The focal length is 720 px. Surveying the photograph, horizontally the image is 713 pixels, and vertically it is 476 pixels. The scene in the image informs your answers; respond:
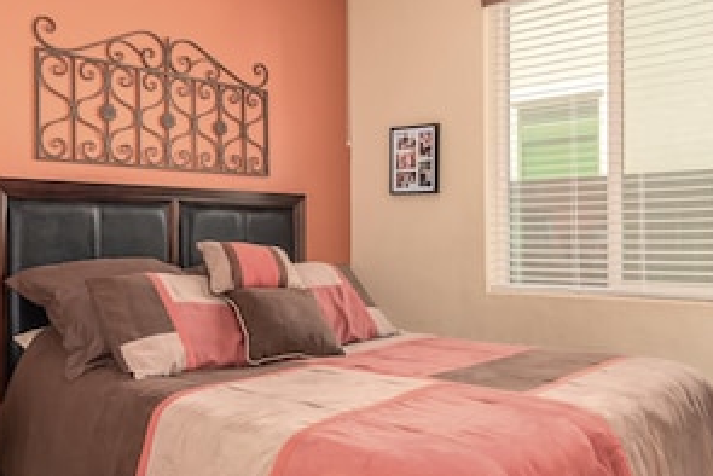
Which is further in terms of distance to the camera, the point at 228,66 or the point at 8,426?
the point at 228,66

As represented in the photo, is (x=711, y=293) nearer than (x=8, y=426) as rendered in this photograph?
No

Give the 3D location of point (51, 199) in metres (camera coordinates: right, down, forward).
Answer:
(-1.24, -0.16, 2.92)

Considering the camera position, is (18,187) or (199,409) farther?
(18,187)

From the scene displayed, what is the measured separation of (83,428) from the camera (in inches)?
87.7

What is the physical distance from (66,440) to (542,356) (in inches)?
65.4

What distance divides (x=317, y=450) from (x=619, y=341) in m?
2.12

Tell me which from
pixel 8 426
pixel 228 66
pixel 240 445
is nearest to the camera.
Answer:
pixel 240 445

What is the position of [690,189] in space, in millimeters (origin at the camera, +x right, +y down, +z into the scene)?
(1452, -211, 3127)

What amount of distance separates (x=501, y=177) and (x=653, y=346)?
1.14 metres

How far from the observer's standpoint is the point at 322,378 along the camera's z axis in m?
2.30

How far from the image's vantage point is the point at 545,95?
142 inches

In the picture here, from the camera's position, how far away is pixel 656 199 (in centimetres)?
323

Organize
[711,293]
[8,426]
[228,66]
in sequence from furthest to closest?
1. [228,66]
2. [711,293]
3. [8,426]

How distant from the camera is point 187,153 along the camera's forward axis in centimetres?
351

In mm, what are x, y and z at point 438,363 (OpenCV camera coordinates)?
(292, 448, 2561)

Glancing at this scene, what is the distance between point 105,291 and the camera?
250cm

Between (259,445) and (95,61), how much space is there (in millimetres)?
2147

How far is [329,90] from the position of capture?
428cm

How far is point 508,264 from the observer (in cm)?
376

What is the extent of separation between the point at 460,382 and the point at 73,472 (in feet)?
4.01

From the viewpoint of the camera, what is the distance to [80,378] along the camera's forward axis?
2.39 meters

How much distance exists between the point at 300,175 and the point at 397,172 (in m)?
0.55
